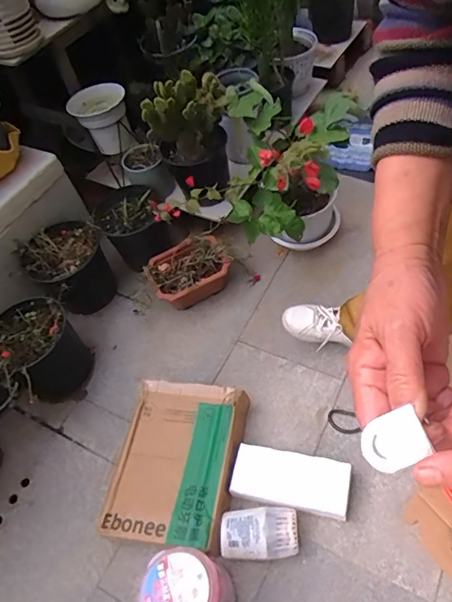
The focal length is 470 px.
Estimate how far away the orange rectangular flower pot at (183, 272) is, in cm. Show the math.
Endpoints: (156, 294), (228, 252)
Real size ~ 23.7 cm
Apparent size = sqrt((228 - 156)**2 + (294 - 252)**2) = 83 px
Distance = focal length * real size / apparent size = 470 * 23.7 / 83 = 134.2 cm
